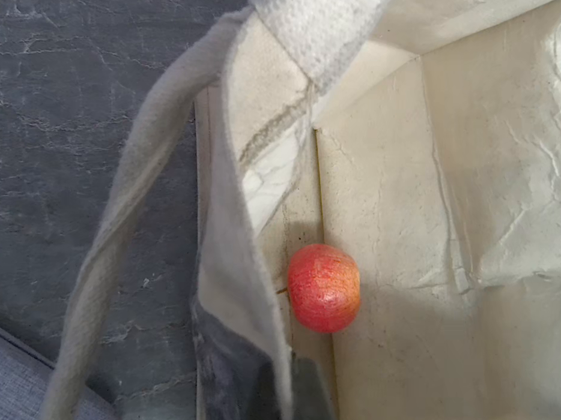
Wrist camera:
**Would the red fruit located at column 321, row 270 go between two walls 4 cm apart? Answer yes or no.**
No.

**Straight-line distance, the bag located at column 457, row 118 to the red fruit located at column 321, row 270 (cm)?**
As the crow flies, the bag located at column 457, row 118 to the red fruit located at column 321, row 270 is 14.1 cm.

